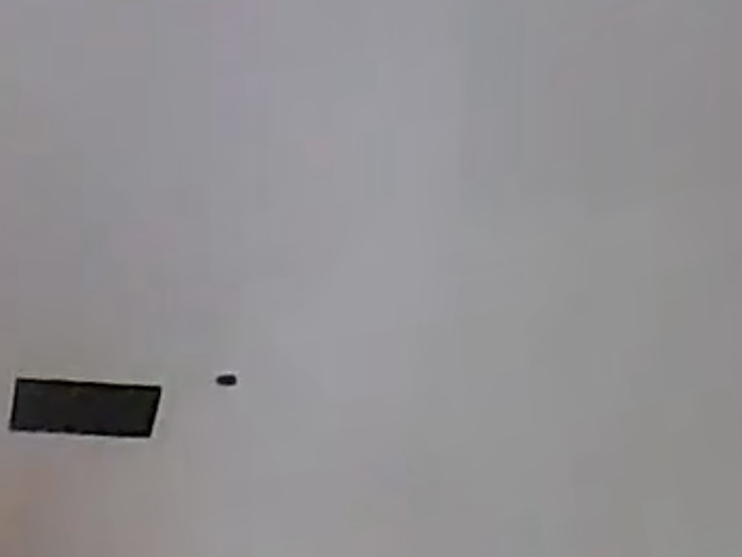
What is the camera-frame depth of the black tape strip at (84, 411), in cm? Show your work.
Edge pixels: (11, 404), (157, 412)
Actual span parallel to the image plane ≈ 6.1 cm
Span in pixels = √((157 - 11)² + (412 - 404)²) = 146 px
Focal length ≈ 1260 px
Distance from the camera = focal length · actual span / span in pixels = 1260 · 6.1 / 146 = 52.6 cm
